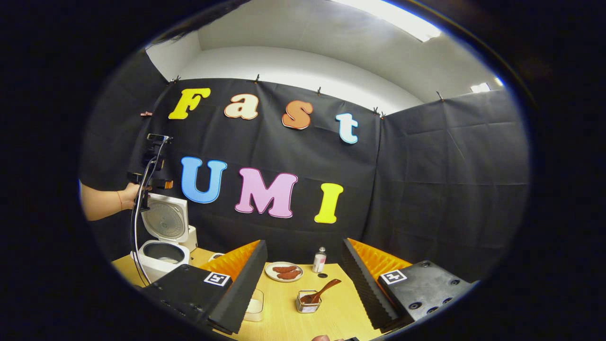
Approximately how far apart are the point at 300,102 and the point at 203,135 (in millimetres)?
751

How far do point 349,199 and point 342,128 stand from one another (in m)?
0.606

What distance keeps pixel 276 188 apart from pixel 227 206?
340 millimetres

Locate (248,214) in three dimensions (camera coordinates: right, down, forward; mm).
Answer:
(-343, 286, 861)

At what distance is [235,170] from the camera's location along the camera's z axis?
0.867m

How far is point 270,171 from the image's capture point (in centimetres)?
92.4

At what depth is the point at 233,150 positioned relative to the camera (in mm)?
877

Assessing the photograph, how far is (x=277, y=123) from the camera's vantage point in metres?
0.973

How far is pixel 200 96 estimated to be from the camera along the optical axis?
2.659ft

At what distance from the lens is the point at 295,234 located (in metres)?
0.910

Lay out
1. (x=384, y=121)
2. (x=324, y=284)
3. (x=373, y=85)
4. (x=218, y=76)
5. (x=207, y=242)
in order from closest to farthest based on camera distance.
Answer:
(x=324, y=284), (x=207, y=242), (x=218, y=76), (x=384, y=121), (x=373, y=85)

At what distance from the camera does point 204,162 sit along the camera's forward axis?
2.685 ft

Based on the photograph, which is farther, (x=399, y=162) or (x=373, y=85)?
(x=373, y=85)

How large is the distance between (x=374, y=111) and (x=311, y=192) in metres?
1.088

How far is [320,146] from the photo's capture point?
40.62 inches

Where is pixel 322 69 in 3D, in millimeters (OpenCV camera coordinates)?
(194, -1244, 1238)

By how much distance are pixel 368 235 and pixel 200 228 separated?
1.202 m

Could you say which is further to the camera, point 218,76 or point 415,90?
point 415,90

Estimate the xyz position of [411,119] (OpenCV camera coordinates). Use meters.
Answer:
(0.869, -0.504, 0.937)

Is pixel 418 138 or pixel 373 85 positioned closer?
pixel 418 138

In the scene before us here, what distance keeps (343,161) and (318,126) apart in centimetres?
33.7

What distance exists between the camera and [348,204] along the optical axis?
1030 mm

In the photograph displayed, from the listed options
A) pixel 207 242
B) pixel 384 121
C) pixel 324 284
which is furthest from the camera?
pixel 384 121
